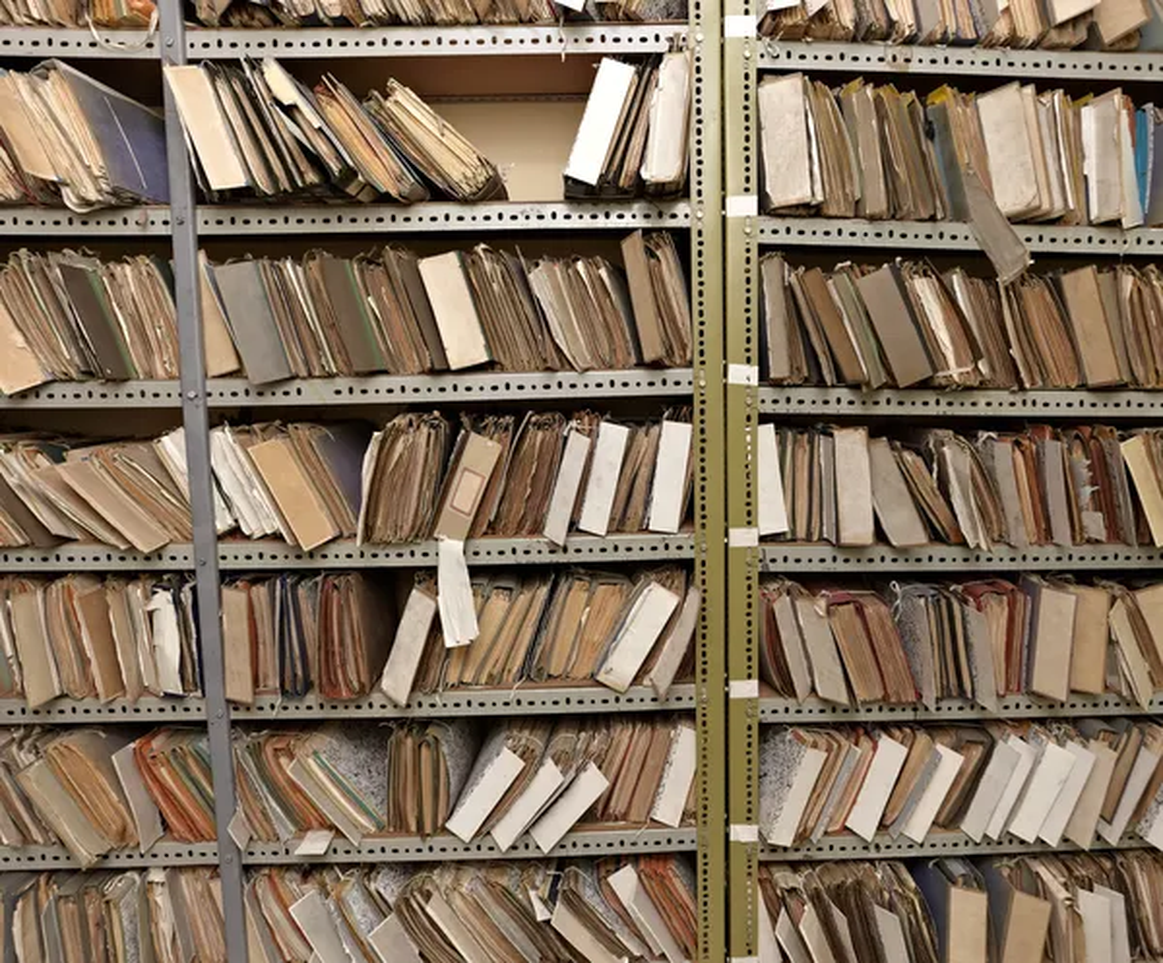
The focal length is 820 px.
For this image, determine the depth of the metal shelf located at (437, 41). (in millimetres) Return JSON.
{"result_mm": 1591}
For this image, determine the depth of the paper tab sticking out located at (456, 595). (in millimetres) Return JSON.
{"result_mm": 1671}
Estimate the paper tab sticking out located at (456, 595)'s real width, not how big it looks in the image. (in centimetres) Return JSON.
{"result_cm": 6.8}
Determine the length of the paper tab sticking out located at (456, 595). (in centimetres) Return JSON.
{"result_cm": 21.6}
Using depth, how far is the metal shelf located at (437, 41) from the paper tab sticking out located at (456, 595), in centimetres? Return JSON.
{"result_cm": 109.5}
